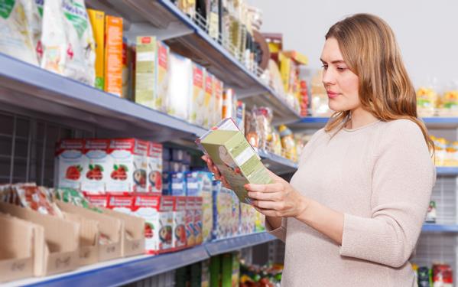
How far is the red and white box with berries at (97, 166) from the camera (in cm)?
213.1
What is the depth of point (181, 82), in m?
2.47
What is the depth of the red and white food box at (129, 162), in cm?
211.5
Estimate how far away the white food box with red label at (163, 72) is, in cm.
223.0
